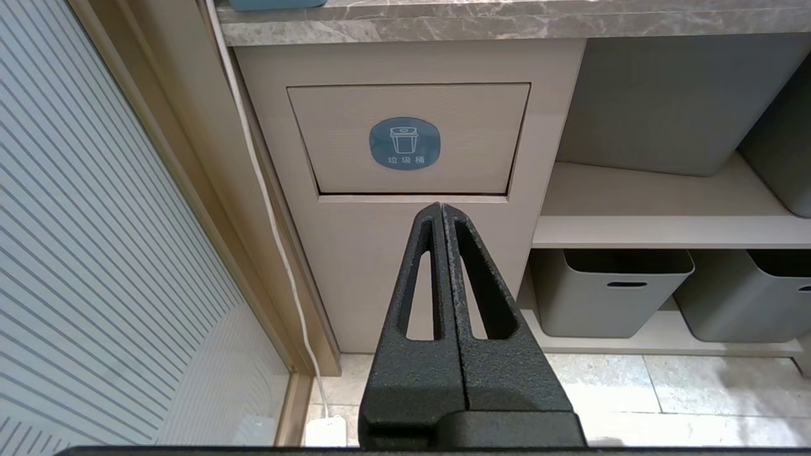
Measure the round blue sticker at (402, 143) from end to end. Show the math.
Real span ≈ 9.8 cm
Edge pixels: (369, 143), (440, 143)
Span in the image = 440 - 369 = 71 px
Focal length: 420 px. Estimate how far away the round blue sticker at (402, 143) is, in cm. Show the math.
Depth = focal length · real span / span in the image = 420 · 9.8 / 71 = 58.0 cm
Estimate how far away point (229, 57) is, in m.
0.456
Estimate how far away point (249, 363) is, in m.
0.727
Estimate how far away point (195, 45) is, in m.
0.420
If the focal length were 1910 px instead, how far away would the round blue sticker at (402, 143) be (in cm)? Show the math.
Depth = focal length · real span / span in the image = 1910 · 9.8 / 71 = 263.6 cm
